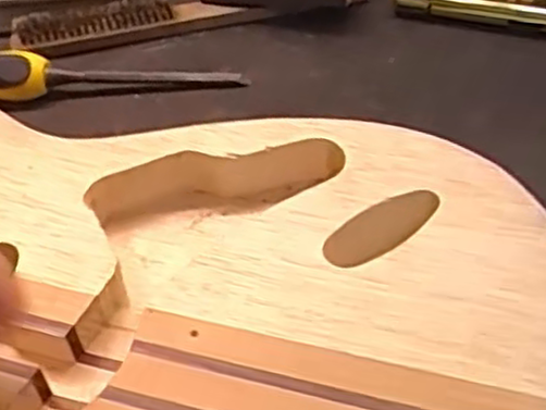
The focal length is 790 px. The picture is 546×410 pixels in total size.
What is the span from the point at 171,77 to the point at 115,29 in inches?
2.53

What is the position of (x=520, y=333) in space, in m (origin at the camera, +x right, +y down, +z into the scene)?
(0.094, 0.049, 0.303)

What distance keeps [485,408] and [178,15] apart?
0.332m

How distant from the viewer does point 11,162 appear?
1.254 feet

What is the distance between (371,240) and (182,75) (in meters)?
0.192

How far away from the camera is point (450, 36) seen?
503 mm

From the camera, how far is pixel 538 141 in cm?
44.6

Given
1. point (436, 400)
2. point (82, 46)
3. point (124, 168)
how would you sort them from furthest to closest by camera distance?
point (82, 46) → point (124, 168) → point (436, 400)

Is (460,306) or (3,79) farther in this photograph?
(3,79)

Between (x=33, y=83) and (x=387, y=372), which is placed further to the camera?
(x=33, y=83)

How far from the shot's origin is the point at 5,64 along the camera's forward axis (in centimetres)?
46.1

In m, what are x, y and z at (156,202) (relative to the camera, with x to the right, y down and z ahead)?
(-0.058, -0.001, 0.393)

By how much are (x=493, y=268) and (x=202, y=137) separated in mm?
151

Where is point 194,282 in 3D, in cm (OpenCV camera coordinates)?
(-3.2, 3.2, 32.7)

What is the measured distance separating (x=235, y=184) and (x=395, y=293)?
10.9cm

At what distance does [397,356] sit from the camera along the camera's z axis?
29.9 cm

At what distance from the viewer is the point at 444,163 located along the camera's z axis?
0.365 metres

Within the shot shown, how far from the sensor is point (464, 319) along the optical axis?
0.308 m

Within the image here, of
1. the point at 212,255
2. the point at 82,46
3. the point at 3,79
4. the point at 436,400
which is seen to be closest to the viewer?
the point at 436,400

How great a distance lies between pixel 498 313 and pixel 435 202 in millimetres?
62

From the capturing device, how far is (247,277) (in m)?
0.327

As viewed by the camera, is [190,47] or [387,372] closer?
[387,372]

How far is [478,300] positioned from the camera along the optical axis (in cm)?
31.3
